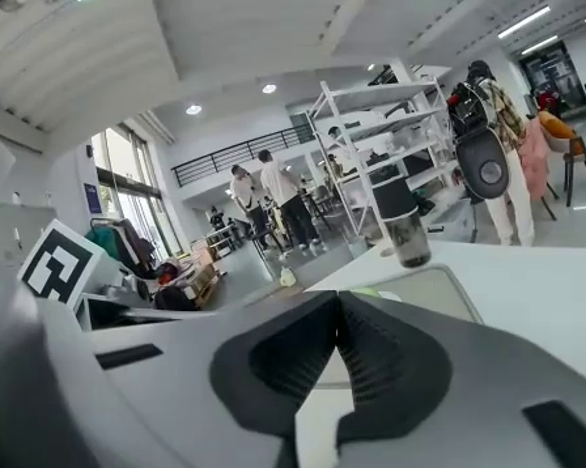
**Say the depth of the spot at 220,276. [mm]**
3628 mm

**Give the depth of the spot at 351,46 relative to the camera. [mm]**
2047 mm

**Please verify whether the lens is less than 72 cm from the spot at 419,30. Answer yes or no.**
no

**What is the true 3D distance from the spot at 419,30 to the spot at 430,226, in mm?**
3323 mm

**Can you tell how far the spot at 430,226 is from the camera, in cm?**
160.1 cm

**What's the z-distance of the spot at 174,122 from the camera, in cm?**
600.8 cm

